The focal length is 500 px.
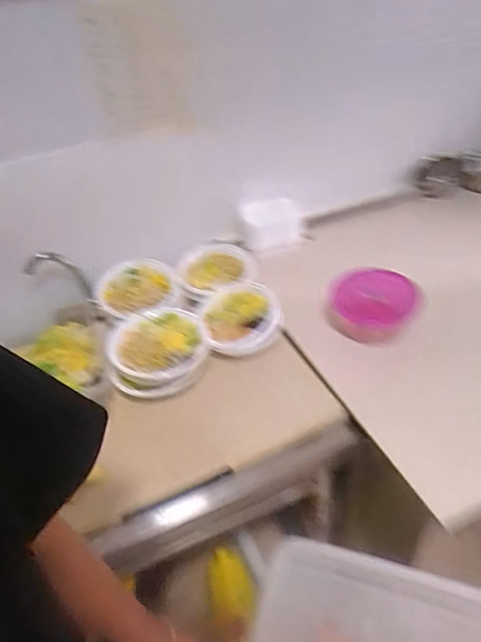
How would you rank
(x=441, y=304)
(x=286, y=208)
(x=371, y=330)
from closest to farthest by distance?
(x=371, y=330) < (x=441, y=304) < (x=286, y=208)

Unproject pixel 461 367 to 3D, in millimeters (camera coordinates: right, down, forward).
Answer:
(449, 94, 1008)

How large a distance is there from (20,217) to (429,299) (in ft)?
2.769

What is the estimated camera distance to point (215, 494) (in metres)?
0.737

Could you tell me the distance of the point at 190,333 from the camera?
2.838 feet

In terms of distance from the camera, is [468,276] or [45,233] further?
[468,276]

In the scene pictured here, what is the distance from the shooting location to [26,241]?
3.107 feet

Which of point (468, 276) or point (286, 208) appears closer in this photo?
point (468, 276)

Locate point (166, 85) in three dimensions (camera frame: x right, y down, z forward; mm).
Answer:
(-155, -494, 1042)

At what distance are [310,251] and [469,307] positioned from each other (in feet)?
1.189

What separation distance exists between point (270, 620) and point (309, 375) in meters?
0.561

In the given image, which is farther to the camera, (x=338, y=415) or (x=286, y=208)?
(x=286, y=208)

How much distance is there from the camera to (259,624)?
325 millimetres

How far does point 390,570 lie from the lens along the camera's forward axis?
264 mm

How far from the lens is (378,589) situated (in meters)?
0.265

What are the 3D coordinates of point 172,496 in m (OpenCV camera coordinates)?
(-0.100, 0.260, 0.736)

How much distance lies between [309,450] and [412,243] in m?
0.591

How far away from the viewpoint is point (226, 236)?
1175 millimetres

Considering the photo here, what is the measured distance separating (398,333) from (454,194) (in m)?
0.613

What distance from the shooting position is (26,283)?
0.957 m

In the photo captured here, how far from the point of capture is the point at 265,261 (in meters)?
1.128

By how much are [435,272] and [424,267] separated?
0.088 ft

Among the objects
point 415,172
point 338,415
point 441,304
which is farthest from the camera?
point 415,172
